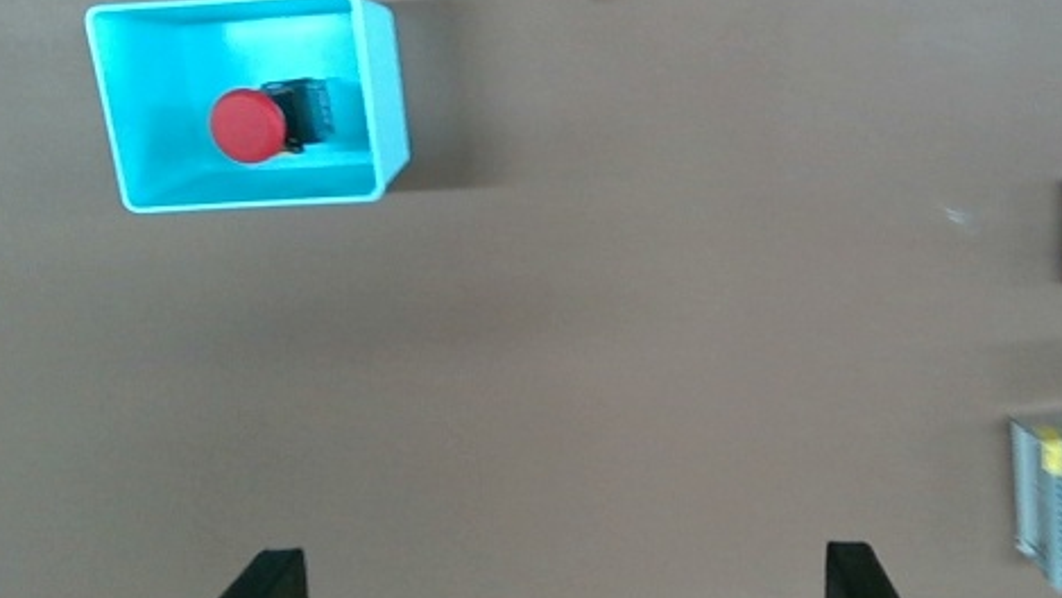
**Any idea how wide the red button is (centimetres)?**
The red button: about 3.7cm.

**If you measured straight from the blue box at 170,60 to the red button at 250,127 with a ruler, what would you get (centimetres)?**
The distance is about 10.1cm.

